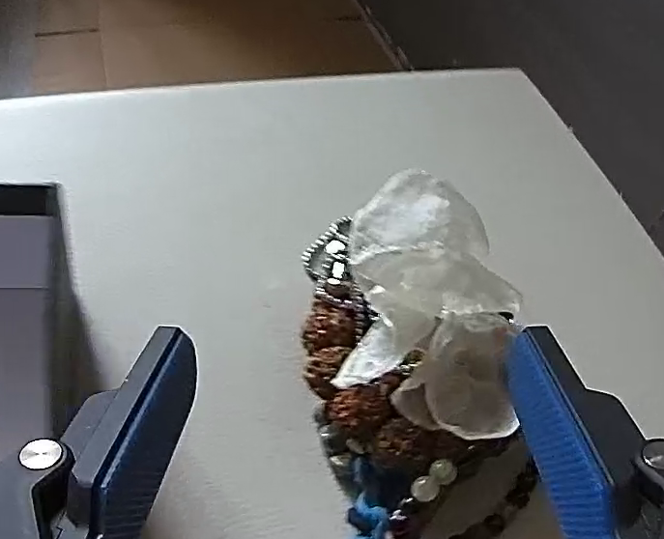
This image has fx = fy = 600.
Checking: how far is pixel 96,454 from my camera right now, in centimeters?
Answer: It's 7.9 cm away.
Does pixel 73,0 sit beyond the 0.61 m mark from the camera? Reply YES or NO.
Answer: YES.
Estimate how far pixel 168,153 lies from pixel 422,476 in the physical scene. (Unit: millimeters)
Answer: Close to 177 mm.
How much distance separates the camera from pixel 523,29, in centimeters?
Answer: Around 79.4 cm.
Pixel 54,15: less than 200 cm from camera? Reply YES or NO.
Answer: YES.
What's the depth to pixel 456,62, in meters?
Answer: Roughly 0.955 m.
